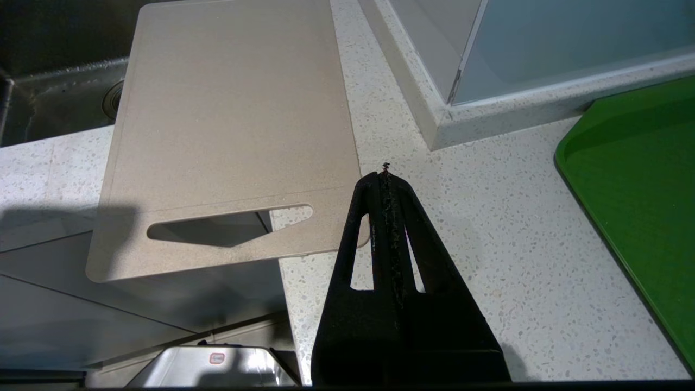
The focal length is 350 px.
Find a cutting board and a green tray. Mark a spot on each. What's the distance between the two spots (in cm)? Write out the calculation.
Cutting board: pixel (232, 144), depth ≈ 35.7 cm
Green tray: pixel (626, 150), depth ≈ 35.1 cm
Gap in the image plane ≈ 39.8 cm
Depth gap = 35.7 - 35.1 = 0.6 cm
Distance = √(gap in the image plane² + depth gap²) = √(39.8² + 0.6²) = 39.8 cm
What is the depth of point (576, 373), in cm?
25.6
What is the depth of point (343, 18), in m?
0.447
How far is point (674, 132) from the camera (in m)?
0.360
